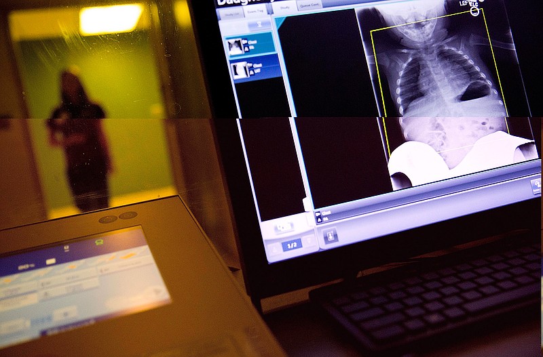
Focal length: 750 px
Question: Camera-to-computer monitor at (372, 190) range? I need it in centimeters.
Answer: 84.7 cm

